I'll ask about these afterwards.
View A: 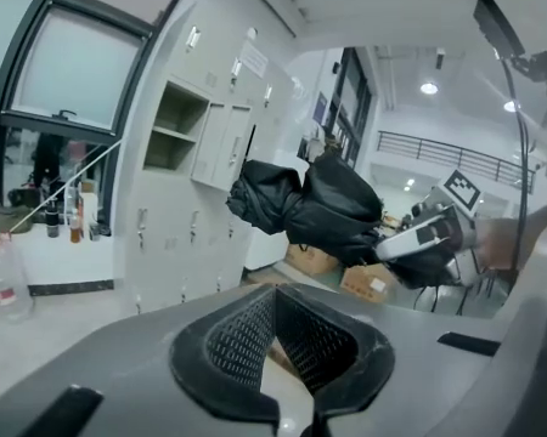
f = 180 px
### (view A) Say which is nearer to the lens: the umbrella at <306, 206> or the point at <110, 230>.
umbrella at <306, 206>

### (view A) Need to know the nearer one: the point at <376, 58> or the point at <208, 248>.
point at <208, 248>

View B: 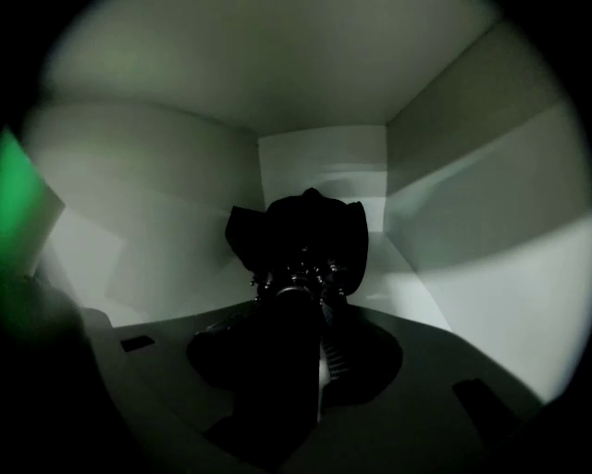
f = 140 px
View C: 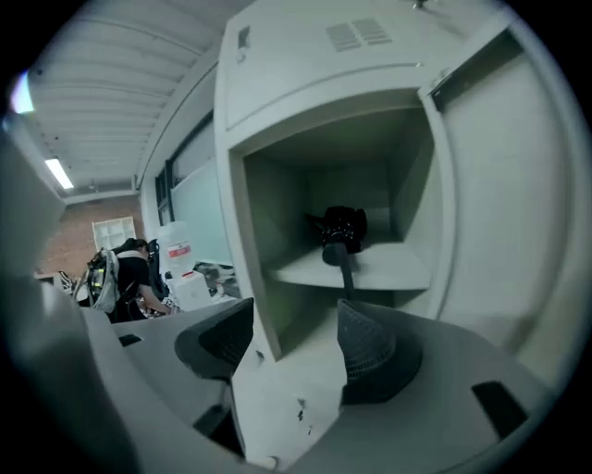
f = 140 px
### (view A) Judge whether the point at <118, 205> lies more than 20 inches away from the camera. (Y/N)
Y

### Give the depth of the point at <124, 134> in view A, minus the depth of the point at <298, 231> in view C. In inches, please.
22.6

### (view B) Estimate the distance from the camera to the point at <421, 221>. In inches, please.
5.9

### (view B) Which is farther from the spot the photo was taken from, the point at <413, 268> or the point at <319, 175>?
point at <319, 175>

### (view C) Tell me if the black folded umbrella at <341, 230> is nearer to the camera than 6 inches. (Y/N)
N

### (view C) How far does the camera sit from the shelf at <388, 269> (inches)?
7.4

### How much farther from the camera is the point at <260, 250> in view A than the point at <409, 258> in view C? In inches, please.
53.5

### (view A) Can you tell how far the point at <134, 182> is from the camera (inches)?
26.9

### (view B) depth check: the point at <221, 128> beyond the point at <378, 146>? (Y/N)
N

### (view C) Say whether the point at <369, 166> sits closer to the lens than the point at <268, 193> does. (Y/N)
N

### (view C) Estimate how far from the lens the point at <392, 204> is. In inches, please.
15.6

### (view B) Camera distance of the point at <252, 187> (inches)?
11.8

